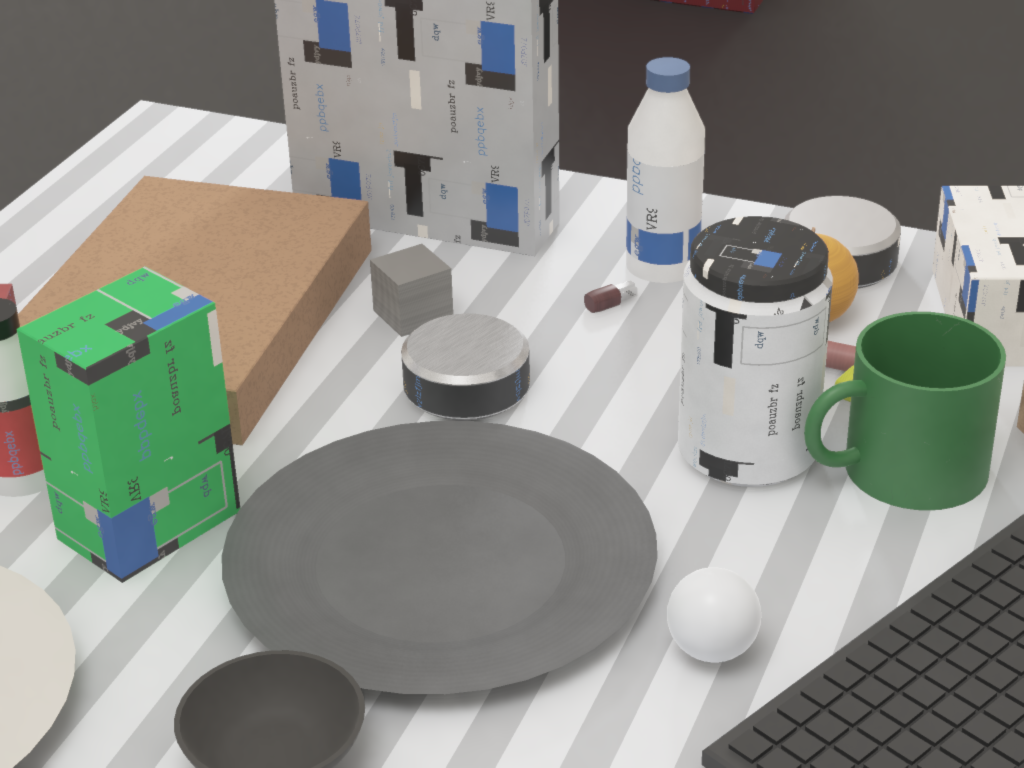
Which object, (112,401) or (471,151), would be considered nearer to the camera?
(112,401)

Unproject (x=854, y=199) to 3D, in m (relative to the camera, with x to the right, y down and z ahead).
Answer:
(0.254, -0.137, 1.433)

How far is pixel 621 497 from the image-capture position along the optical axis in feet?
3.839

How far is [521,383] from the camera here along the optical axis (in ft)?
4.168

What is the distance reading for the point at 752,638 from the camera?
1048mm

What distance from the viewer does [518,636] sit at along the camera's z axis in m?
1.075

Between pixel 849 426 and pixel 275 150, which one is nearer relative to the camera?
pixel 849 426

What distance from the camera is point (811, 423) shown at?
1158mm

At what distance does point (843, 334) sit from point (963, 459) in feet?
0.673

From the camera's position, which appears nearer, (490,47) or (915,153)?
(490,47)

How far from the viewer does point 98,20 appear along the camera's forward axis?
3.431 meters

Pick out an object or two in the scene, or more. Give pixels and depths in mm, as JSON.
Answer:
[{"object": "plate", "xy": [441, 556], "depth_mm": 1142}, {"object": "box", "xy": [132, 420], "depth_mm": 1090}]

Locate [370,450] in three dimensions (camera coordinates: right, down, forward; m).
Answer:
(-0.089, 0.042, 1.218)

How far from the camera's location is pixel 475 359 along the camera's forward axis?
1.262m

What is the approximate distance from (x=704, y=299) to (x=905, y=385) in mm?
128

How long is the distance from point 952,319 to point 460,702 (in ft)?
1.304

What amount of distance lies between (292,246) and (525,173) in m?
0.178

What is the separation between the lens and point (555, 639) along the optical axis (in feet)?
3.500
